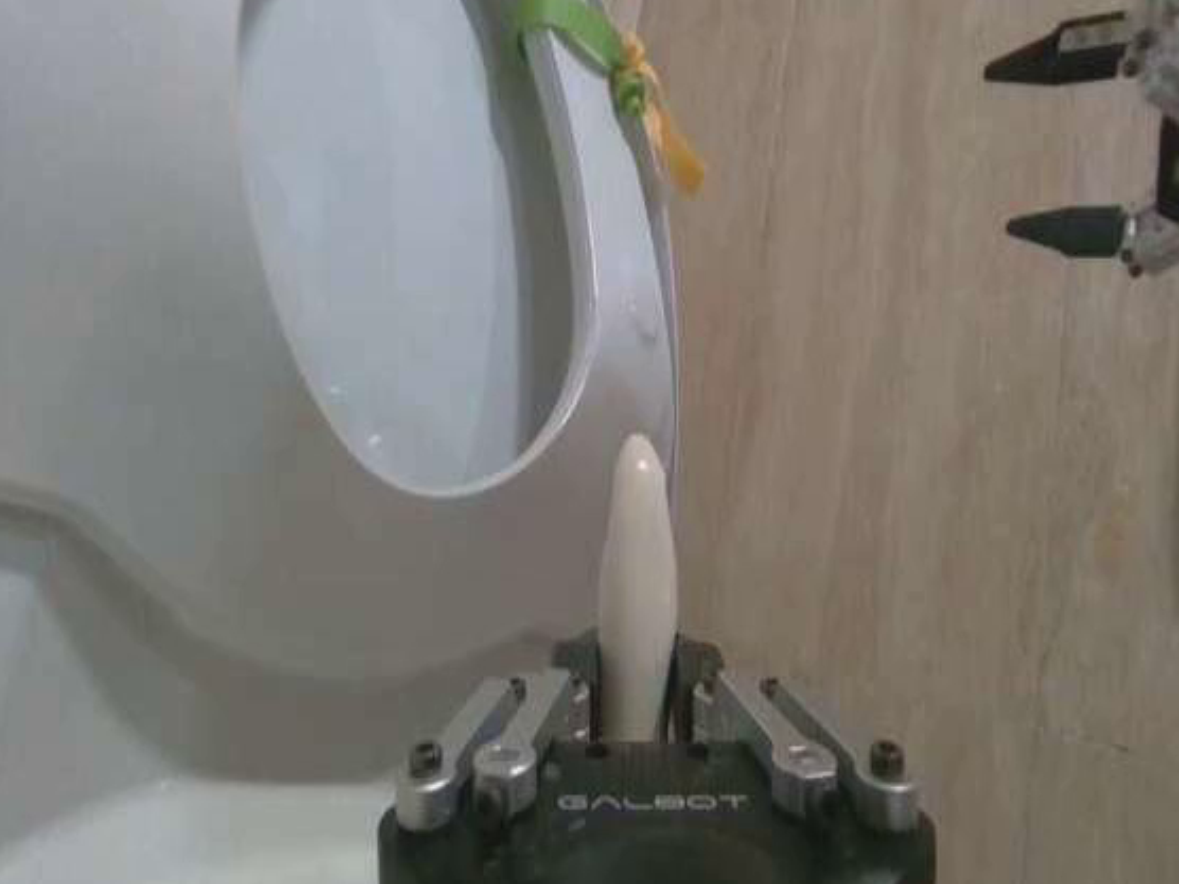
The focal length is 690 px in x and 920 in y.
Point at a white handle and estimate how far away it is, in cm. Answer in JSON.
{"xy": [637, 577], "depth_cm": 18.1}
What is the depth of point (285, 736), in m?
0.311
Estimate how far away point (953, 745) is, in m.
0.592
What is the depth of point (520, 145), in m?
0.460
